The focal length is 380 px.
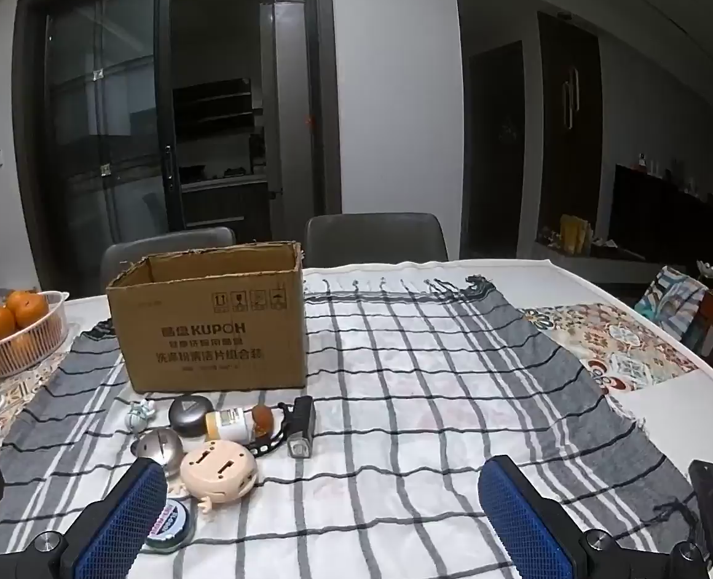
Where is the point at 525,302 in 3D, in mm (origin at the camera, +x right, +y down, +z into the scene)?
(343, 16, 717)

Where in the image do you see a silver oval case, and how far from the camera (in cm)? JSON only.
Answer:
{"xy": [160, 446], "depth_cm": 30.3}

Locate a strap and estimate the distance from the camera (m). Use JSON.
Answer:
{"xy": [268, 447], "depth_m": 0.342}

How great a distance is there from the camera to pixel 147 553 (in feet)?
0.708

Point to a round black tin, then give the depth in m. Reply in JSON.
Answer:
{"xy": [170, 527], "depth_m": 0.231}

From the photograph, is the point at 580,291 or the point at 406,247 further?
the point at 406,247

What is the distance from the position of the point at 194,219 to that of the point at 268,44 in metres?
2.179

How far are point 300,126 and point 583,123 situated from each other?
231.6cm

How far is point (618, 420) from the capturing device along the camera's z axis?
0.366 m

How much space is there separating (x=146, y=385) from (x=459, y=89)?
5.727 feet

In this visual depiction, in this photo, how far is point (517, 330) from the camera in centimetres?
57.9

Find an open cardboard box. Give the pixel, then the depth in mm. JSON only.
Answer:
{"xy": [211, 326], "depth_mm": 400}

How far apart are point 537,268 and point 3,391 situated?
3.959ft

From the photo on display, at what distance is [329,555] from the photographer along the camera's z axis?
0.237m

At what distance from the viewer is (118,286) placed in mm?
404

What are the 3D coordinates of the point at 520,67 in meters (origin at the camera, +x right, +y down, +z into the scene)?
(1.395, -1.905, 2.574)

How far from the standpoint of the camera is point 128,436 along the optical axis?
0.348m

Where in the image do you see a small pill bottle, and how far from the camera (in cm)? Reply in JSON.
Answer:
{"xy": [235, 425], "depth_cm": 33.5}

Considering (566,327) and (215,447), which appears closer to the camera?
(215,447)

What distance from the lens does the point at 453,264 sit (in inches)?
36.45

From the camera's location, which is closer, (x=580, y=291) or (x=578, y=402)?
(x=578, y=402)

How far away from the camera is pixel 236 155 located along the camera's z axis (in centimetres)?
353.4
